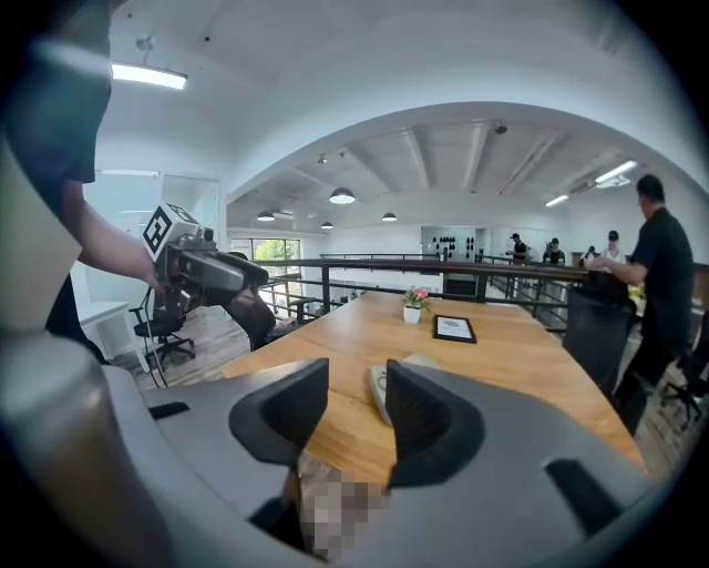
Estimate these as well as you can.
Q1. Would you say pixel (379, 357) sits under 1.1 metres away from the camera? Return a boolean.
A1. true

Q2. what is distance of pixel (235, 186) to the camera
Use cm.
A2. The camera is 212.6 centimetres from pixel (235, 186).

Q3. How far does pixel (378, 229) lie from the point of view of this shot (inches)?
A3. Its depth is about 260.9 inches.

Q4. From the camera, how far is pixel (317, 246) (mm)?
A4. Close to 7300 millimetres.

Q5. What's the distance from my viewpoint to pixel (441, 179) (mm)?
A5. Its depth is about 4697 millimetres.

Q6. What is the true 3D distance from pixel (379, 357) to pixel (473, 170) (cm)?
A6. Just about 552.6 centimetres.

